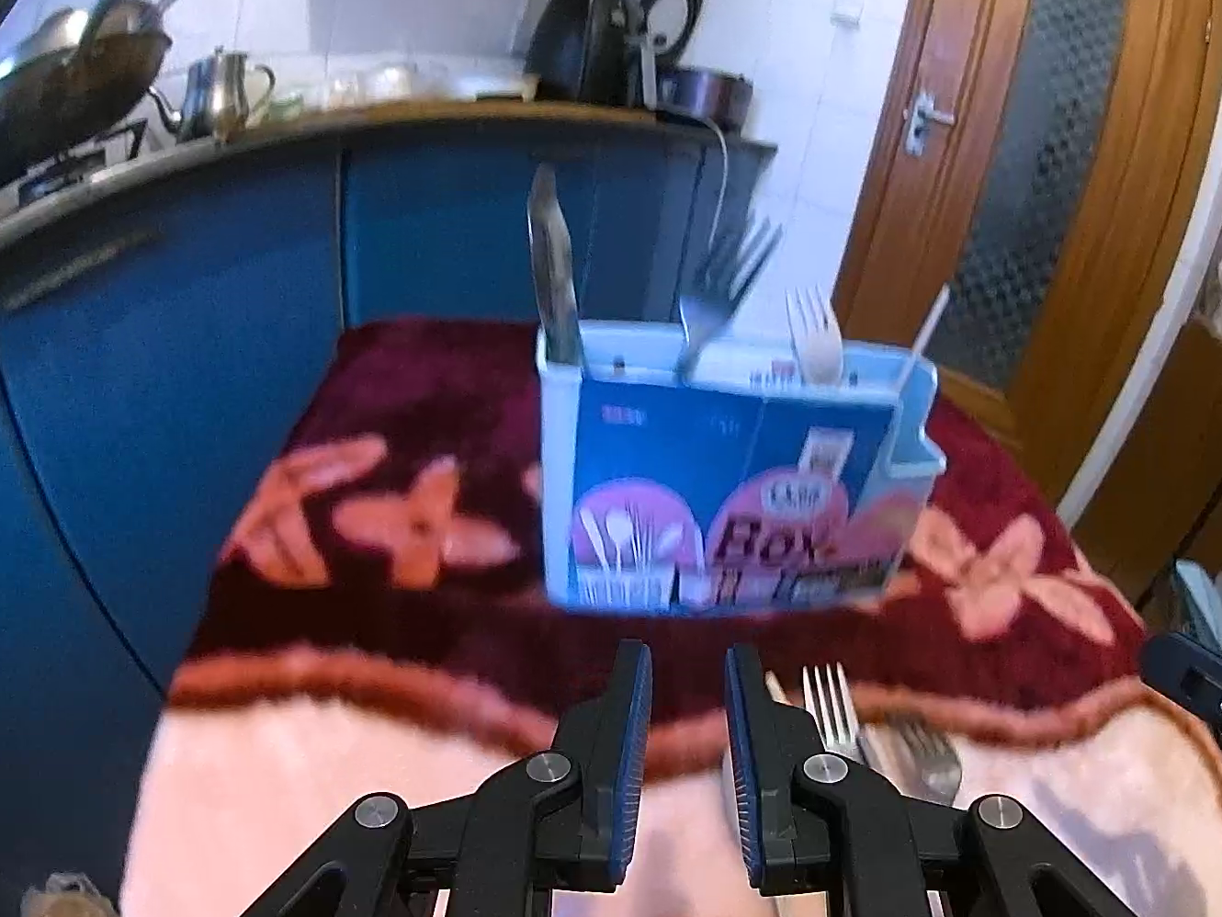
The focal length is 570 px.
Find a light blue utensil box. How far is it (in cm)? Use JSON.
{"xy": [734, 471], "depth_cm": 21.5}
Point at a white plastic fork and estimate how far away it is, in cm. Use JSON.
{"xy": [817, 329], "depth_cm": 26.3}
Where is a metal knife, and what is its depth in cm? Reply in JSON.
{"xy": [550, 278], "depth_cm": 21.5}
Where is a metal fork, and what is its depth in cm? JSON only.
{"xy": [720, 288], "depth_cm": 23.2}
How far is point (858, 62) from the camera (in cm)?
107.6
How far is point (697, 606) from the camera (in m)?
0.261
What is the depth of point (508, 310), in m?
0.757
